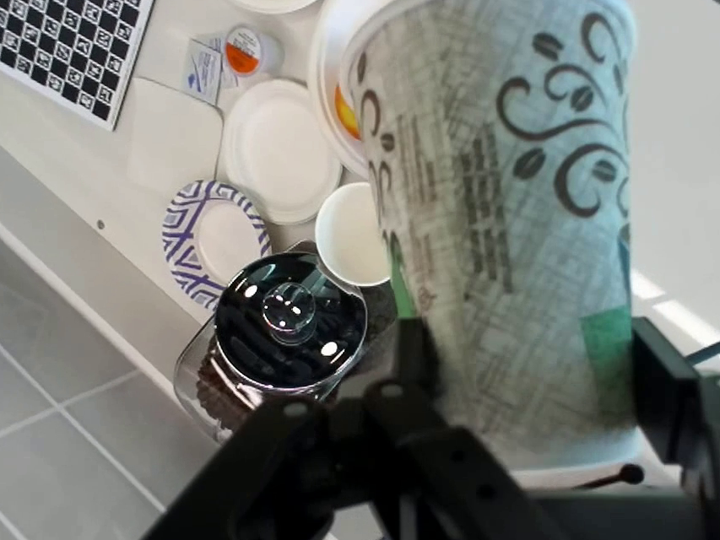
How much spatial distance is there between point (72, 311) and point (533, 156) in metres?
0.677

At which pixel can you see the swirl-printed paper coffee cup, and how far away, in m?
(500, 216), 0.139 m

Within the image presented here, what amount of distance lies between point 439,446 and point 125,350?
66.4cm

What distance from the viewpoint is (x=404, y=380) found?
128mm

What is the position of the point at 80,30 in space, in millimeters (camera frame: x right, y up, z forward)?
(-316, 272, 744)

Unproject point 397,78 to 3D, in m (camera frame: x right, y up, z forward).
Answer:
(0.009, 0.045, 0.146)

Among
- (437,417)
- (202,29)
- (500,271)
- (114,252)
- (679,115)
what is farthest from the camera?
(114,252)

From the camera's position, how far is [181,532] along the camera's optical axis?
3.49 inches

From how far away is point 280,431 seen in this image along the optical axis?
0.363 feet

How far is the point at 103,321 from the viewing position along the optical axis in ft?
2.333

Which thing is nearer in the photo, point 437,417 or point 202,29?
point 437,417

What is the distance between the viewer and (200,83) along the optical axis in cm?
70.9

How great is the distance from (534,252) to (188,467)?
1.850 ft

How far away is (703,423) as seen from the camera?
104mm

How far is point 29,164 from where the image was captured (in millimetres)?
864

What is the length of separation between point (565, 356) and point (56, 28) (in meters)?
0.785

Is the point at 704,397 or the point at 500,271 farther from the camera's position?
the point at 500,271

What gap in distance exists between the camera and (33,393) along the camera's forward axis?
61.2 cm
